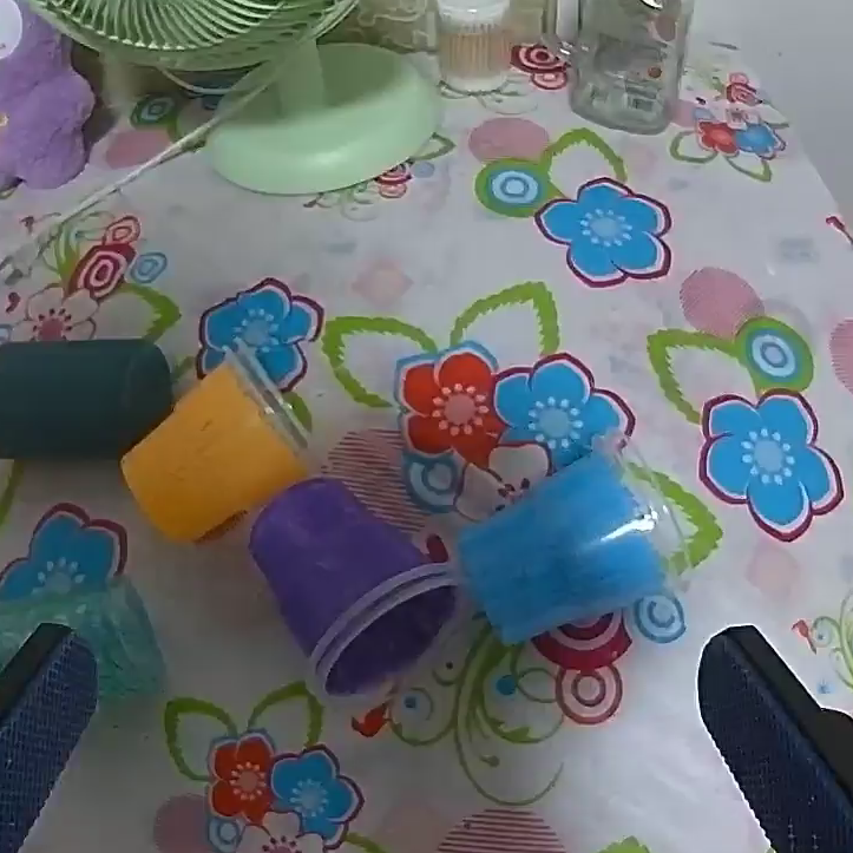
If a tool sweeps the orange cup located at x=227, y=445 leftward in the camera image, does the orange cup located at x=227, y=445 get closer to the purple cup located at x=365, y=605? no
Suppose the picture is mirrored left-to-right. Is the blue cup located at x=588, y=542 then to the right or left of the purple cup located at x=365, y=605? left
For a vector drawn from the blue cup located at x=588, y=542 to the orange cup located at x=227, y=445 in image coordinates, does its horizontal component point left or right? left
